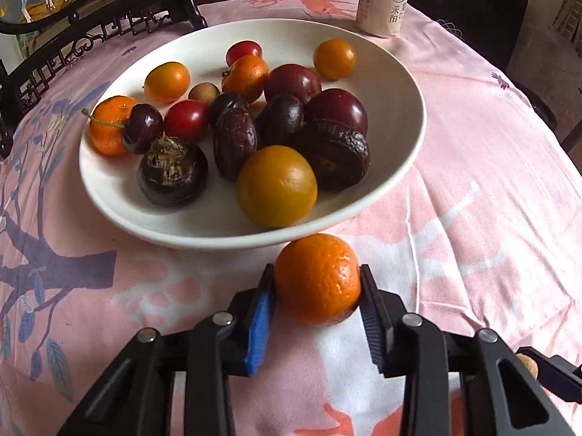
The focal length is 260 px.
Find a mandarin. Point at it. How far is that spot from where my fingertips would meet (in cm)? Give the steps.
Where the fingertips would meet: at (315, 272), depth ≈ 13.1 cm
Mandarin: at (317, 277), depth ≈ 9.3 cm
Forward = object depth − fingertip depth = 9.3 − 13.1 = -3.8 cm
Right of the fingertips ≈ 0.1 cm
Down from the fingertips ≈ -0.8 cm
Straight-line distance = √(forward² + right² + down²) = √((-3.8)² + 0.1² + (-0.8)²) = 3.9 cm
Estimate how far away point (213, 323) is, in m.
0.074
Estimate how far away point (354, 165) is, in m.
0.122
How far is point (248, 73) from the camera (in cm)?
15.7
